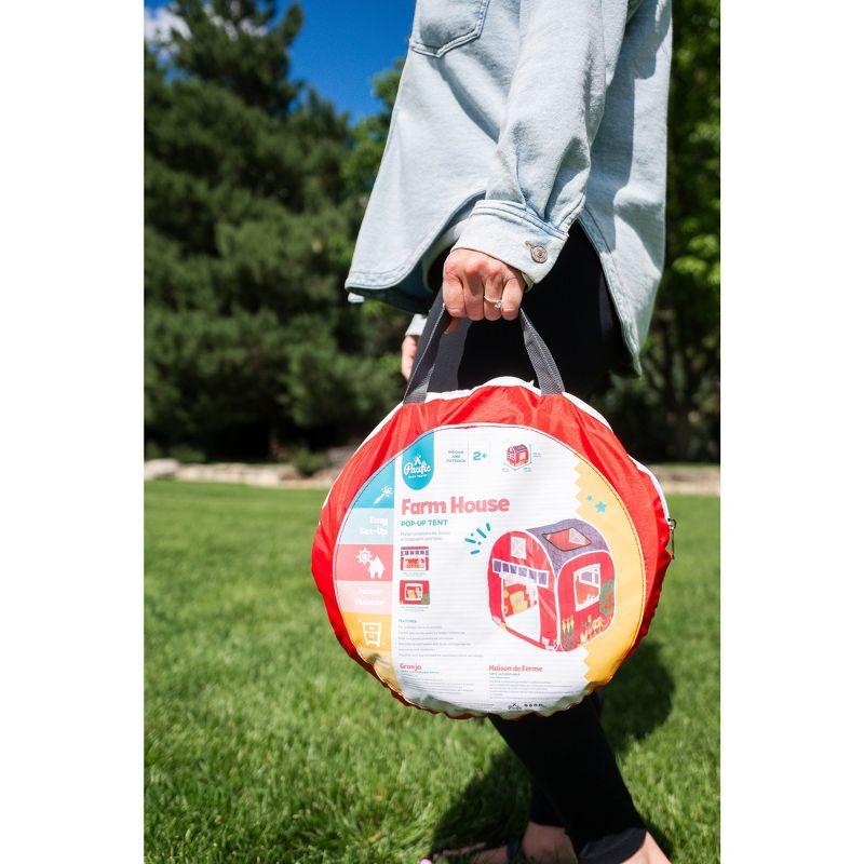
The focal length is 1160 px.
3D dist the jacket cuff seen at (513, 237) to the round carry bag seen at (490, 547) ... 0.33 meters
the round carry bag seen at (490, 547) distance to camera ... 1.21 meters
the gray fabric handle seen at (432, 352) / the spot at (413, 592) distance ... 0.30 meters
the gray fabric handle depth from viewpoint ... 1.36 meters
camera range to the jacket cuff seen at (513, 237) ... 1.22 meters
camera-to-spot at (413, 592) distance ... 1.22 meters
